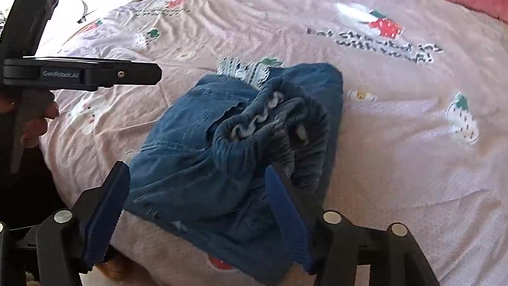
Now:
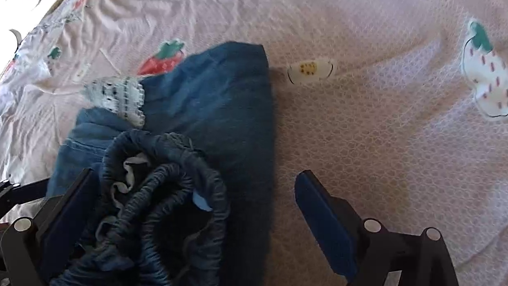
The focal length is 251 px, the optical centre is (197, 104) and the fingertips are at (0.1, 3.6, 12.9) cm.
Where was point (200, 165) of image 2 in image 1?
[319, 104]
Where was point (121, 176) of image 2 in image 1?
[269, 99]
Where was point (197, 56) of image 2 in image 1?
[308, 64]
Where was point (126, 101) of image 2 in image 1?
[252, 76]
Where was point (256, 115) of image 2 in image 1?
[335, 102]
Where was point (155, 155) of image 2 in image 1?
[291, 94]
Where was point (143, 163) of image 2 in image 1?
[280, 97]
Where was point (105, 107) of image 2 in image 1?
[235, 76]
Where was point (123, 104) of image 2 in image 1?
[249, 77]
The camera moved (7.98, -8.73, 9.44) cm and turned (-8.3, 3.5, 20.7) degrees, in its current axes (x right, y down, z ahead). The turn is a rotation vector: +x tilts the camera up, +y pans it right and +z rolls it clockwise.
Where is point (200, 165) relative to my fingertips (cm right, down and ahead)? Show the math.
Match in image 1: (319, 104)
Lens distortion: large, but it mostly cancels out here
With the camera's turn undone = (319, 104) rotated by (8.3, -3.5, -20.7) degrees = (289, 28)
Disparity in y = 28 - 165 = -137 px
Pixels from centre = 28 - 104 = -76 px
Depth = (focal length × move down - pixels from centre × move ahead) / disparity = (251 × (-8.73) - (-76) × 9.44) / (-137) = (-2191.23 - (-717.44)) / (-137) = -1473.79 / (-137) = 10.8 cm
Right of the camera = (x - centre x) × depth / focal length = (200 - 197) × 10.8 / 251 = 0.1 cm
Down from the camera = (y - centre y) × depth / focal length = (165 - 104) × 10.8 / 251 = 2.6 cm
Offset = (right, down, depth) - fingertips = (0.1, 2.6, 10.8) - (0.1, 3.6, 12.9) = (0.0, -1.0, -2.1) cm
If I closed now, would that point be between the fingertips? maybe
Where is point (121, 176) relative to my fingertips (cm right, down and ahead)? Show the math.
Match in image 1: (269, 99)
Lens distortion: small
With the camera's turn undone = (269, 99) rotated by (8.3, -3.5, -20.7) degrees = (241, 41)
Disparity in y = 41 - 176 = -135 px
Pixels from centre = 41 - 104 = -63 px
Depth = (focal length × move down - pixels from centre × move ahead) / disparity = (251 × (-8.73) - (-63) × 9.44) / (-135) = (-2191.23 - (-594.72)) / (-135) = -1596.51 / (-135) = 11.8 cm
Right of the camera ≈ -3.8 cm
Down from the camera ≈ 3.7 cm
Offset = (right, down, depth) - fingertips = (-3.8, 3.7, 11.8) - (0.1, 3.6, 12.9) = (-3.9, 0.1, -1.1) cm
If I closed now, would that point be between the fingertips? maybe
